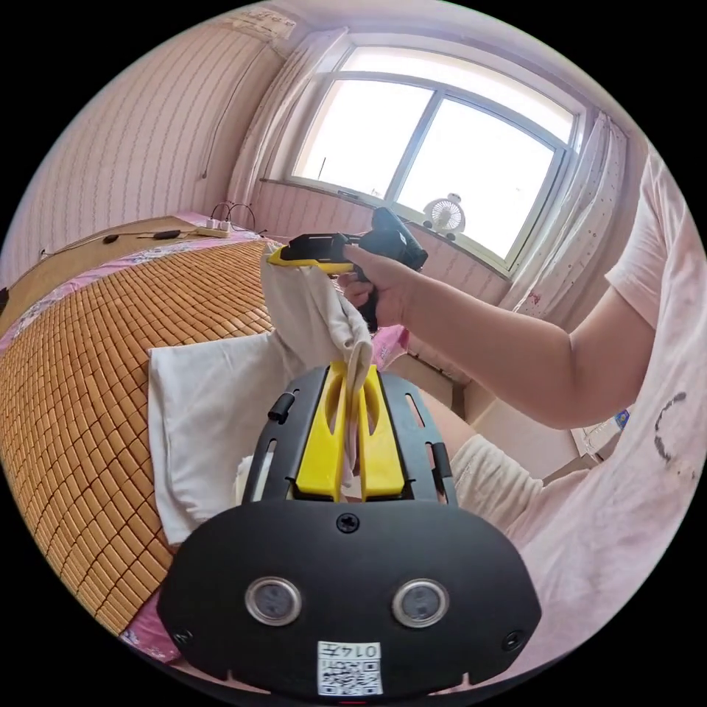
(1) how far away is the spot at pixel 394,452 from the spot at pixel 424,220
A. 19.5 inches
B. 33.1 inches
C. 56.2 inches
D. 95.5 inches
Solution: C
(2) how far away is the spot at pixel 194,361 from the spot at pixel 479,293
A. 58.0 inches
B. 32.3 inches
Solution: A
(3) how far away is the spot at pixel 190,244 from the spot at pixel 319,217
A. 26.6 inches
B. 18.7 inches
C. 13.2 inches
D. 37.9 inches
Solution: D
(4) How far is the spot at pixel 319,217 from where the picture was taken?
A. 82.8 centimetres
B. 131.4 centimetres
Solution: B
